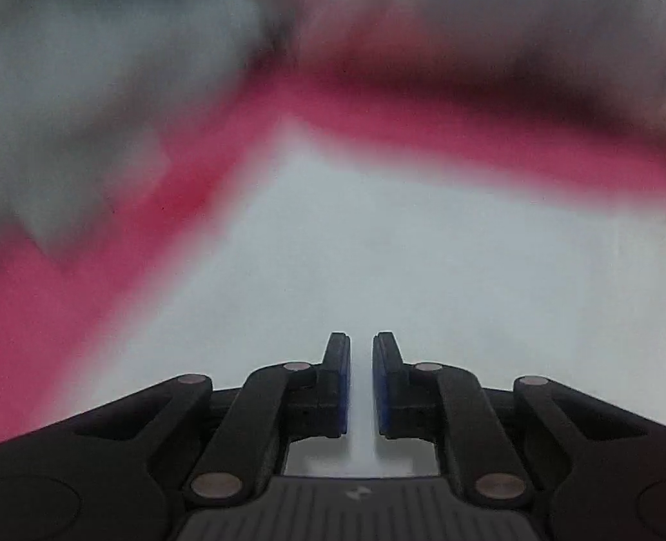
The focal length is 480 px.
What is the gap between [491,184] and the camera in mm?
211

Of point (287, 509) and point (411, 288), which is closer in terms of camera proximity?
point (287, 509)

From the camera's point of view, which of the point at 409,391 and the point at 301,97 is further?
the point at 301,97

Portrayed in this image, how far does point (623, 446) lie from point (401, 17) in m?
0.224

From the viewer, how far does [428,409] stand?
93mm

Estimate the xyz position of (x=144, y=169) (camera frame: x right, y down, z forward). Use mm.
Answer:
(-114, -60, 271)

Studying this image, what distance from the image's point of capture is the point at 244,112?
285mm

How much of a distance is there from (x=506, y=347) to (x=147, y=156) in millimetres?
232

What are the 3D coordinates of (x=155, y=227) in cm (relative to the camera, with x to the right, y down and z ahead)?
(-9.4, -2.2, 24.1)

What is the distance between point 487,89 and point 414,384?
0.658 feet

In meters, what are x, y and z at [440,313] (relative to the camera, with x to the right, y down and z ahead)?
(0.039, 0.016, 0.174)

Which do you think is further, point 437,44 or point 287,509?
point 437,44

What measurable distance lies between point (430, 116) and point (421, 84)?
26 mm

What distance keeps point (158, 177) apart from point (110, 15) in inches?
5.02

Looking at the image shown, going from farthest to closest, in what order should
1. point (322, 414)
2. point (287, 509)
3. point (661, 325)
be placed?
point (661, 325)
point (322, 414)
point (287, 509)

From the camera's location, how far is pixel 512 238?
0.624 ft

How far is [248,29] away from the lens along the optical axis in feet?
0.883

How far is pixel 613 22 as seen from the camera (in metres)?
0.168

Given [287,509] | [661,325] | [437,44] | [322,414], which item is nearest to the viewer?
[287,509]

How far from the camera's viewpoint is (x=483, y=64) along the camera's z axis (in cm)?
22.8

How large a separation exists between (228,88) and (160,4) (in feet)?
0.257

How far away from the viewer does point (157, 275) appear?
216 millimetres

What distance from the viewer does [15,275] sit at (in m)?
0.236
